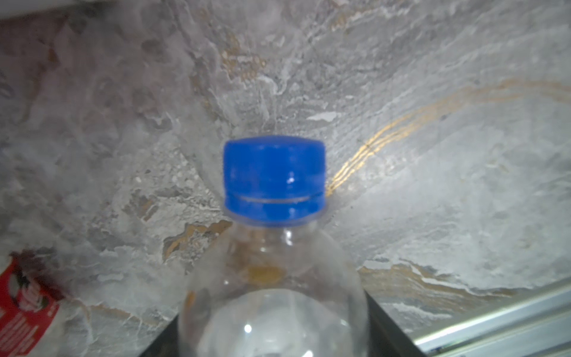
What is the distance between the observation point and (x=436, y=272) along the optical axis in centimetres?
10.4

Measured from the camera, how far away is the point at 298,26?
0.075 metres

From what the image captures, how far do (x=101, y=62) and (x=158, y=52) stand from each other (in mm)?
23

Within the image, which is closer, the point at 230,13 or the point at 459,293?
the point at 230,13

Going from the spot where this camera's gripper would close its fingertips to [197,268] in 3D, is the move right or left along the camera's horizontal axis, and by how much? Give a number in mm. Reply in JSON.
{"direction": "left", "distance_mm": 39}

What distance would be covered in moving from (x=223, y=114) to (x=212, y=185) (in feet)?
0.096

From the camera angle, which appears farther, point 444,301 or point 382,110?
point 444,301

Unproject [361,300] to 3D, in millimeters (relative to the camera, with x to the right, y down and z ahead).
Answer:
(34, 45, 82)

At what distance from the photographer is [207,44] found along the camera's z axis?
0.251 feet

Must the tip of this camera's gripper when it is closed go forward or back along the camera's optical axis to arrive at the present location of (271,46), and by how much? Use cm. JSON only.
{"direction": "back", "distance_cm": 1.7}

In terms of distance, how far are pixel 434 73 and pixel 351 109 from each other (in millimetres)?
34

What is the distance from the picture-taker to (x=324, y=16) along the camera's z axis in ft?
0.244

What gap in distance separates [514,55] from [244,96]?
10.7cm

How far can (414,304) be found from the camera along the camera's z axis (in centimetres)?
10.9

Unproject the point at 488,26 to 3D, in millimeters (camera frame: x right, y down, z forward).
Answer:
(79, -56, 76)

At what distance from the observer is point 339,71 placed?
0.079 m

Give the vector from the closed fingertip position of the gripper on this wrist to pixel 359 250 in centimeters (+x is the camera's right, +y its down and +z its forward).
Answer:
(4.1, -2.0, 0.6)

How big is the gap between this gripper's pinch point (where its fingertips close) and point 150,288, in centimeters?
6.8

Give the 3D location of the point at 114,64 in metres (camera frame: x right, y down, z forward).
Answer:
(-0.064, -0.044, 0.078)

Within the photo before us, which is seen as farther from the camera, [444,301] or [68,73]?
[444,301]

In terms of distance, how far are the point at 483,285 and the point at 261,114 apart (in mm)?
142

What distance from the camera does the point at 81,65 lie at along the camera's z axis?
3.06 inches

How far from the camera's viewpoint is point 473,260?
10.2cm

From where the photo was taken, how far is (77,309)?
0.355ft
